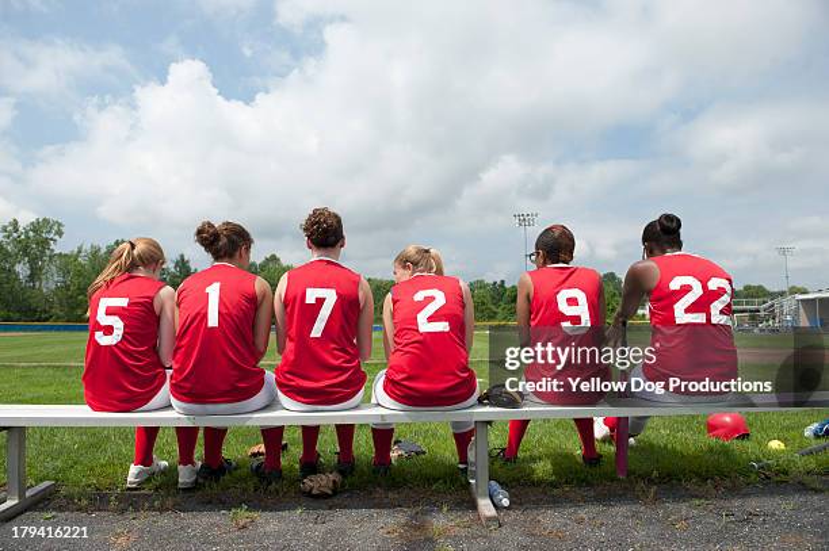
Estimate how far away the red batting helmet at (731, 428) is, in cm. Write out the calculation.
Opposite edges: (706, 427), (749, 427)
True size ≈ 37.0 cm
Size in the image = 749 - 706 = 43 px
Focal length ≈ 590 px
Distance = focal length * true size / size in the image = 590 * 37.0 / 43 = 507.7 cm
